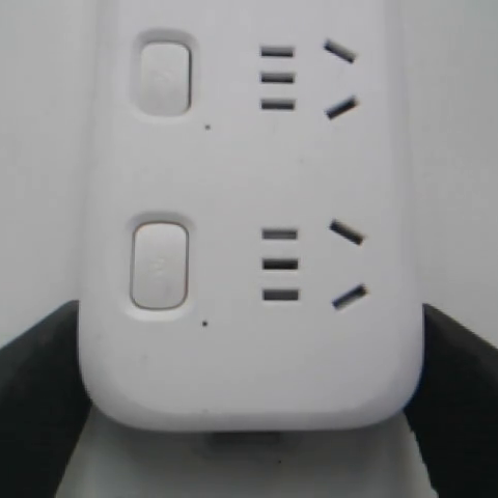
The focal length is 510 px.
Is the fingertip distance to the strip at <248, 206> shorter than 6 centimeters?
yes
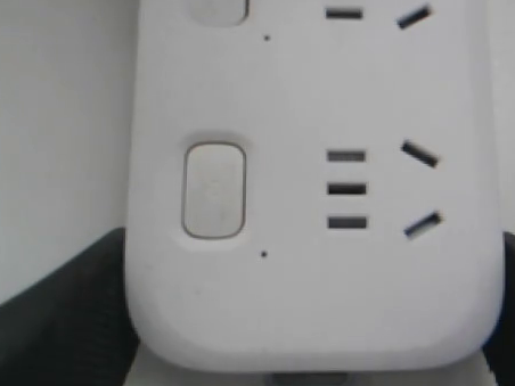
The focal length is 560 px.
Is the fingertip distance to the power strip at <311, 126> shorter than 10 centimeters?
yes
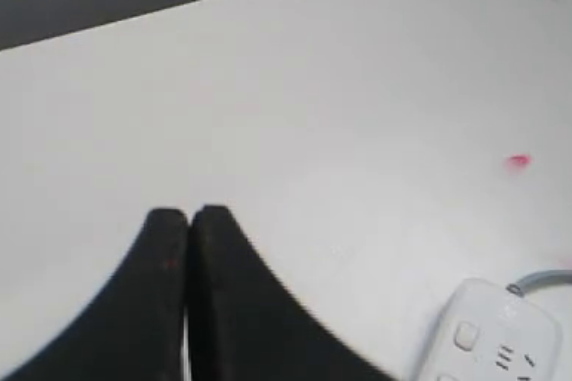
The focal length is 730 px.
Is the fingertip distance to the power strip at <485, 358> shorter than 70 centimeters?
yes
